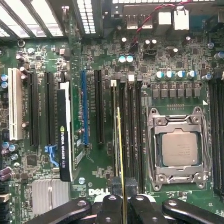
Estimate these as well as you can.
In the real world, how wide is the processor socket near (176, 147) in m? Round it. Answer in a sentence. -> A grasp on the processor socket near (176, 147) requires a jaw opening of about 0.04 meters.
If you measured straight from the processor socket near (176, 147) to the graphics card near (65, 135) with a ruler, what would you get in m? Round it. Answer in a sentence. -> As the crow flies, the processor socket near (176, 147) to the graphics card near (65, 135) is 0.14 meters.
